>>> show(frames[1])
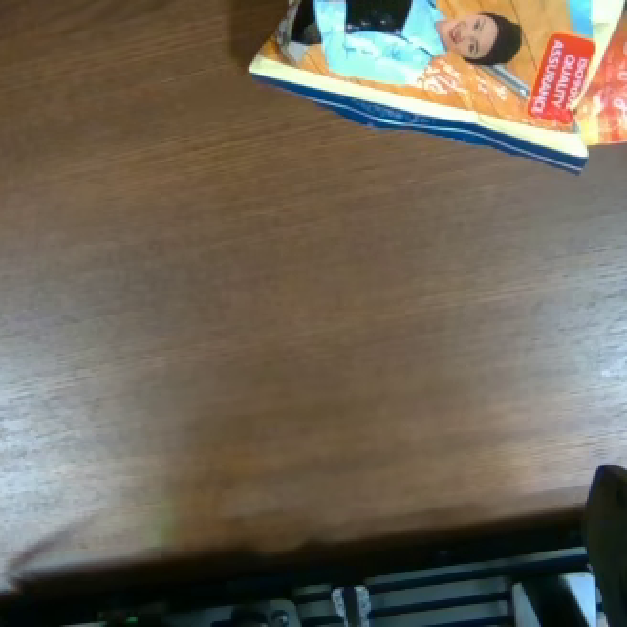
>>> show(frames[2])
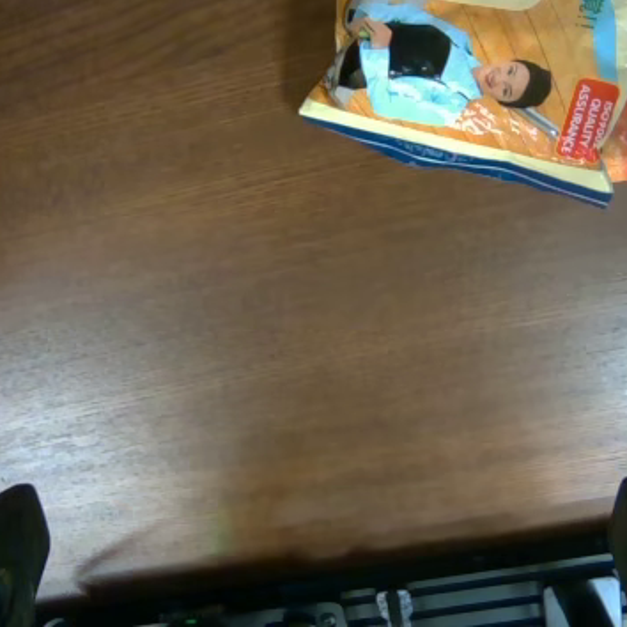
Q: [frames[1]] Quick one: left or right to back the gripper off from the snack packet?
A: left
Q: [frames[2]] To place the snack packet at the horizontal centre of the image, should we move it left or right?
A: left
